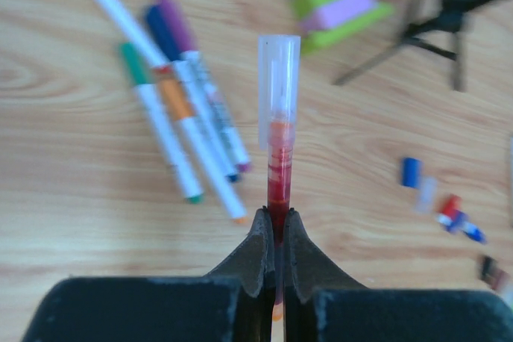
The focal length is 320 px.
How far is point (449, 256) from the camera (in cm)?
39.5
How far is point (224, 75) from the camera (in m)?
0.263
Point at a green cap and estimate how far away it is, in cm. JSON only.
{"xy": [136, 69], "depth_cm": 22.4}
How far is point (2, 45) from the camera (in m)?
0.197
